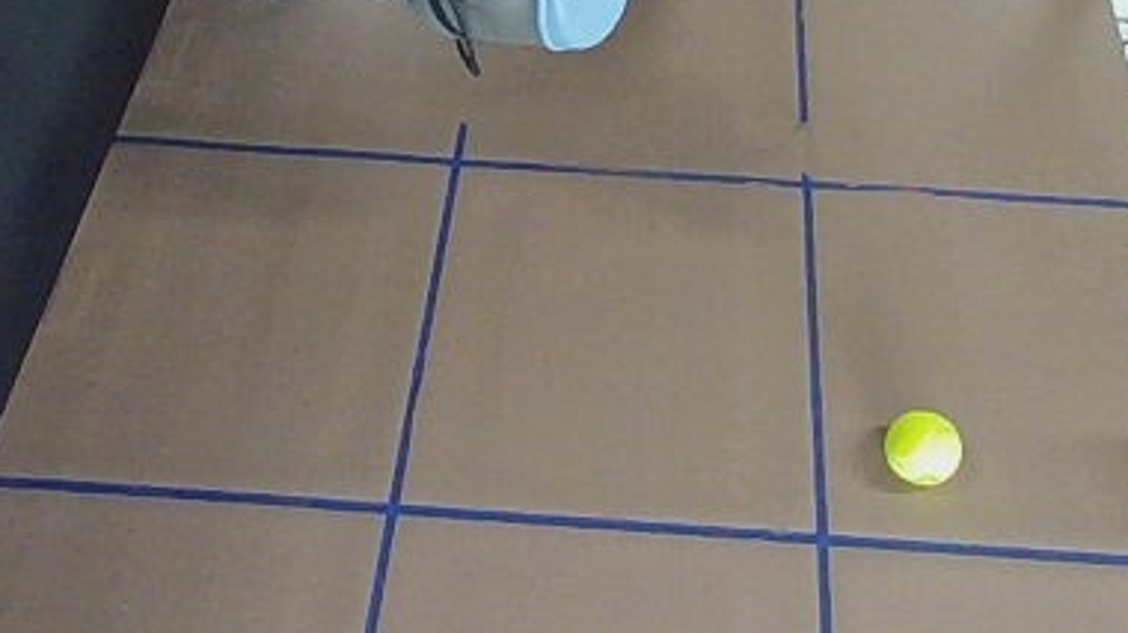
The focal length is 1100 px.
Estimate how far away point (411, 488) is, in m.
1.03
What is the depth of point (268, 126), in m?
1.29
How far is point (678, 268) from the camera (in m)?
1.18
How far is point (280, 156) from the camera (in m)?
1.26
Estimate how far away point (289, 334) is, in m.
1.13
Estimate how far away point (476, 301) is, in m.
1.15
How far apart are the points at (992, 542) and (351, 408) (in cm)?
62.1
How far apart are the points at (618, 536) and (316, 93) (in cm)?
64.4
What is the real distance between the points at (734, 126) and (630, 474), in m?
0.44
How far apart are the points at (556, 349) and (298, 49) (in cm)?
52.8
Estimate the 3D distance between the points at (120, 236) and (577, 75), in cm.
54.9
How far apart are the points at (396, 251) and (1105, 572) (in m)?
0.76
